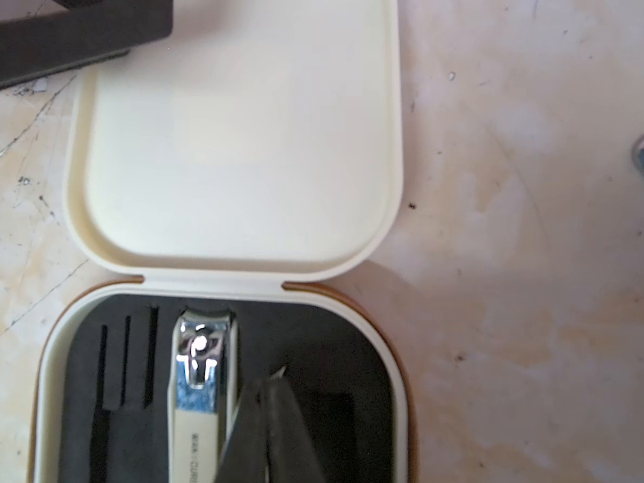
Estimate how far from the lens the silver clipper at (202,393) is. [centimeters] Format: JSON
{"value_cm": 10.3}
Distance, pixel (284,3) to the silver clipper at (202,393)? [centimeters] Format: JSON
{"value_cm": 12.1}
What is the Euclidean distance between pixel (491,179) and pixel (193,191)? [centimeters] Format: JSON
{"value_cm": 9.5}
Please report the distance between the lens and pixel (263,467). [centimeters] Format: JSON
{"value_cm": 7.3}
What's the depth of pixel (477,200) in this frame? [centimeters] Format: JSON
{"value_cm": 12.3}
How much is the distance from pixel (263,467) to pixel (477,200)? [centimeters] Format: JSON
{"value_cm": 9.4}
At what distance from the camera does pixel (193,191) appear? [centimeters] Format: JSON
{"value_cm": 11.4}
Is pixel (80,30) nearer to the camera than pixel (65,291), or the other way round? Format: JSON
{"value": "pixel (80,30)"}
